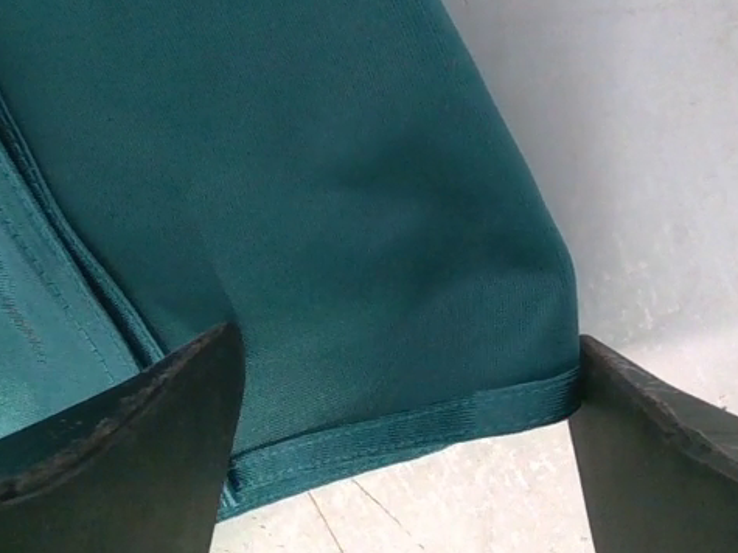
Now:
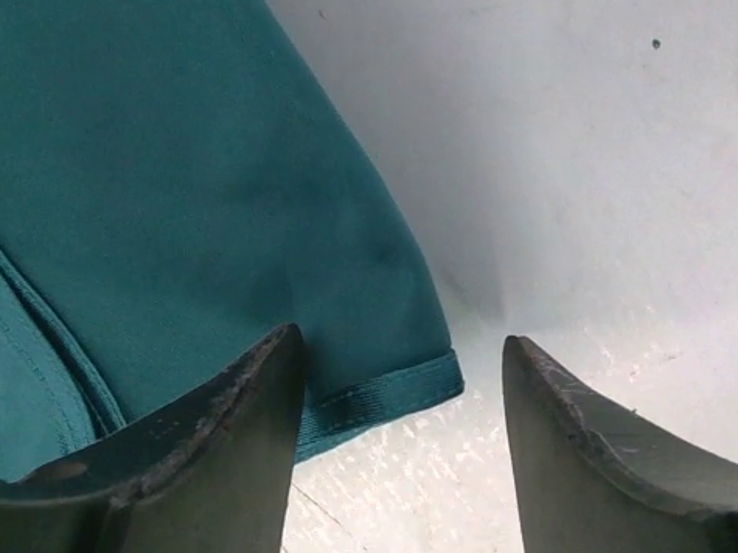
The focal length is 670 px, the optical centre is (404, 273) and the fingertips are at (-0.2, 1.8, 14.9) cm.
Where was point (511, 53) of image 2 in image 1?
[663, 61]
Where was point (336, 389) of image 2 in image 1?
[442, 396]
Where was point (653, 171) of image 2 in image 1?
out of view
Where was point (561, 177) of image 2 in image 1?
[689, 197]
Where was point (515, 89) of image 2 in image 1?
[659, 100]
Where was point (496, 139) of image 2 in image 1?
[629, 150]
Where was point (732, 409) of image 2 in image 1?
out of view
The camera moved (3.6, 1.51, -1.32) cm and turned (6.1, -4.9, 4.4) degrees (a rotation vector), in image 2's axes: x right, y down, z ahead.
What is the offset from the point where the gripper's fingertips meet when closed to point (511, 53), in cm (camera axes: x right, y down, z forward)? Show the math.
In image 1: (663, 61)
Lens distortion: small
Corrected for the turn = (663, 61) rotated by (-6.1, 4.9, -4.4) degrees = (708, 110)
Disparity in x = 708 - 511 = 197 px
Pixels from centre = 708 - 404 = 304 px
Depth = (focal length * move right - pixels from centre * move ahead) / disparity = (670 * 3.6 - 304 * (-1.32)) / 197 = (2412 - (-401.28)) / 197 = 2813.28 / 197 = 14.3 cm
Right of the camera = (x - centre x) * depth / focal length = (511 - 404) * 14.3 / 670 = 2.3 cm
Down from the camera = (y - centre y) * depth / focal length = (53 - 273) * 14.3 / 670 = -4.7 cm
Offset = (right, down, depth) - fingertips = (2.3, -4.7, 14.3) - (-0.2, 1.8, 14.9) = (2.5, -6.5, -0.6) cm
Between the fingers? no
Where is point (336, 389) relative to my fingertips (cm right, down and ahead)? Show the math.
In image 1: (442, 396)
Lens distortion: small
Corrected for the turn = (442, 396) rotated by (-6.1, 4.9, -4.4) degrees = (514, 467)
Disparity in x = 514 - 336 = 178 px
Pixels from centre = 514 - 404 = 110 px
Depth = (focal length * move right - pixels from centre * move ahead) / disparity = (670 * 3.6 - 110 * (-1.32)) / 178 = (2412 - (-145.2)) / 178 = 2557.2 / 178 = 14.4 cm
Right of the camera = (x - centre x) * depth / focal length = (336 - 404) * 14.4 / 670 = -1.5 cm
Down from the camera = (y - centre y) * depth / focal length = (389 - 273) * 14.4 / 670 = 2.5 cm
Offset = (right, down, depth) - fingertips = (-1.5, 2.5, 14.4) - (-0.2, 1.8, 14.9) = (-1.3, 0.7, -0.5) cm
Between the fingers? yes
